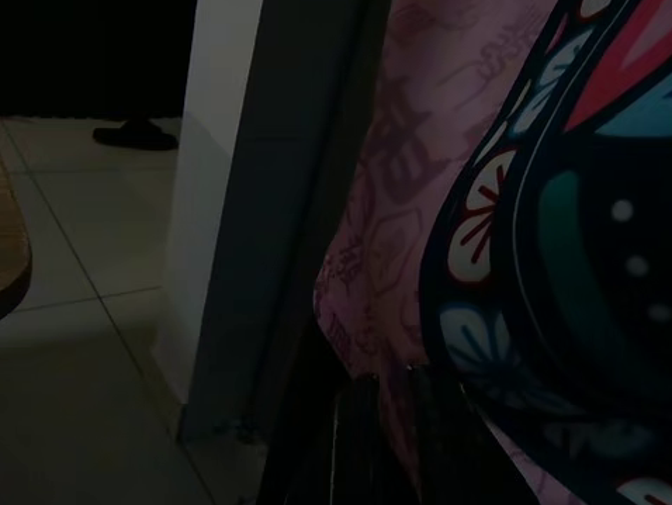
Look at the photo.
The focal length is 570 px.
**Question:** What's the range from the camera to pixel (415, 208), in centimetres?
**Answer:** 11.5 cm

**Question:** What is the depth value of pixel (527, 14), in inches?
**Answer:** 4.8 in

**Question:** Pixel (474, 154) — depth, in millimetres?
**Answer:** 109 mm

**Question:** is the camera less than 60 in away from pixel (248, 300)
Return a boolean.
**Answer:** True

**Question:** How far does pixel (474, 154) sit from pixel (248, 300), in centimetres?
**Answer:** 72.2 cm

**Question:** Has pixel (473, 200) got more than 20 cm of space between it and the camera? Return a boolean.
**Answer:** False

